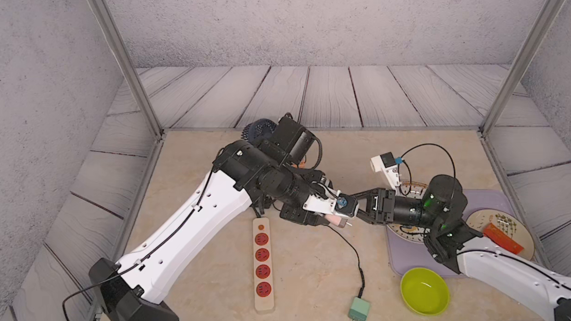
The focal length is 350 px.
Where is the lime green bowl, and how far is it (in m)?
(426, 293), 0.866 m
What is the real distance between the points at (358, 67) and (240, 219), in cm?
58.3
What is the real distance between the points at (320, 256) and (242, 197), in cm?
52.2
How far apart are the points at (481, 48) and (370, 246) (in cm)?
67.1
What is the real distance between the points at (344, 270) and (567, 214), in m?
0.596
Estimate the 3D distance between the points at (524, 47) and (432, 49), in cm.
26.2
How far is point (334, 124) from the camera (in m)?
1.261
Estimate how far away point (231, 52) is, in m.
1.046
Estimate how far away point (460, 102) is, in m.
1.185
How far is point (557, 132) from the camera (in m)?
0.933
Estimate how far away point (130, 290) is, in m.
0.408
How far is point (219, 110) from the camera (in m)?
1.208
